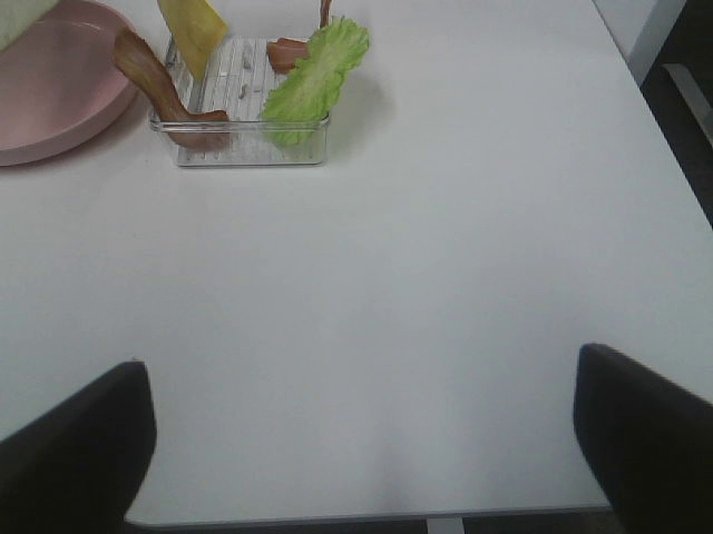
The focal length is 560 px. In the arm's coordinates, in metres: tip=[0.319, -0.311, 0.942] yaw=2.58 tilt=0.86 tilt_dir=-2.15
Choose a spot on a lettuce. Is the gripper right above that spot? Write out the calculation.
Lettuce: pixel (305, 97)
Spot straight below the gripper: (340, 489)
Offset right in the image ≈ -0.029 m
Offset up in the image ≈ 0.282 m
Image right, in the arm's axes = (cos(yaw), sin(yaw)) = (cos(2.58), sin(2.58)) = (-0.846, 0.533)
Image up, in the arm's axes = (-sin(yaw), cos(yaw)) = (-0.533, -0.846)
Move = offset right × image right + offset up × image up = -0.029 × (-0.846, 0.533) + 0.282 × (-0.533, -0.846) = (-0.126, -0.254) m
Target = tip + move = (0.319, -0.311) + (-0.126, -0.254) = (0.193, -0.565) m
Distance to move = √((-0.126)² + (-0.254)²) = 0.284 m
Lined up (within 0.02 m)? 0.284 ≥ 0.02, so no
